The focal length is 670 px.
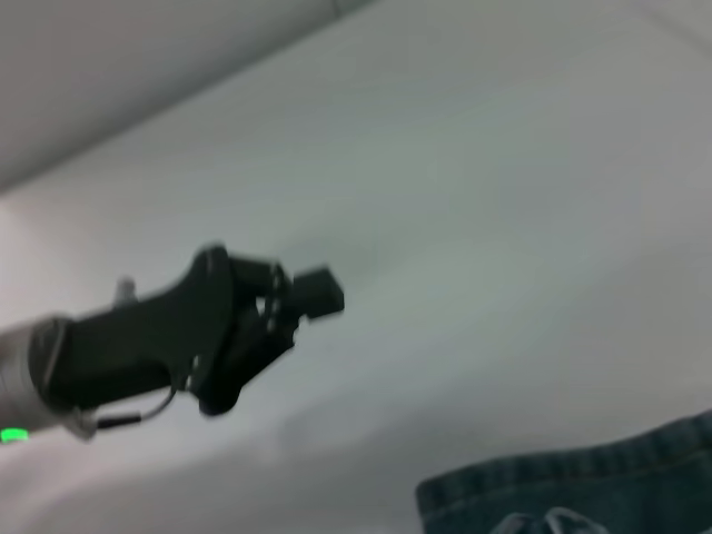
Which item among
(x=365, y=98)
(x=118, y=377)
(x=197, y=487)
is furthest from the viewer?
(x=365, y=98)

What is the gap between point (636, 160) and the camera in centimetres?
44.2

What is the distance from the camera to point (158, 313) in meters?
0.305

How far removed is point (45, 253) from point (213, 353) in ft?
1.176

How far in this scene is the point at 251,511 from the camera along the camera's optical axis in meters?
0.378

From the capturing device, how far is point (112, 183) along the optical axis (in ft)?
1.997

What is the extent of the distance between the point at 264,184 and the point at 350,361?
0.194 meters

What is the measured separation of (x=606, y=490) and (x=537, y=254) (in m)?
0.151

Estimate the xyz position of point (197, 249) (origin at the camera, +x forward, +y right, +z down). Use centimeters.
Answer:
(52.3, -12.8, -1.4)

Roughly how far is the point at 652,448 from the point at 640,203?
0.161 meters

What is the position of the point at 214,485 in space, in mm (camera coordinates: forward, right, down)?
(395, -87, 127)

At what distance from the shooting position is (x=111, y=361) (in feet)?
0.973

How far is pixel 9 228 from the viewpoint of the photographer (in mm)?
613

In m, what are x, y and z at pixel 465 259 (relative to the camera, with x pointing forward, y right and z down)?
(0.436, 0.066, -0.006)

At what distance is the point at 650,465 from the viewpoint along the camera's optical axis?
0.323 metres

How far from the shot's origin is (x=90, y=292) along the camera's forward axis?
52.9cm

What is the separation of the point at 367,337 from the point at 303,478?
0.308 ft

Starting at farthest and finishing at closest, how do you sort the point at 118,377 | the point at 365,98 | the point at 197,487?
the point at 365,98 → the point at 197,487 → the point at 118,377

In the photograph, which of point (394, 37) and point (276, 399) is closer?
point (276, 399)

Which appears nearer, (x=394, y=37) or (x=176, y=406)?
(x=176, y=406)

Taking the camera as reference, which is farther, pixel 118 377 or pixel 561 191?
pixel 561 191

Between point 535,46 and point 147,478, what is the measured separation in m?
0.428

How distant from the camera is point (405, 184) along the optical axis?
496 mm
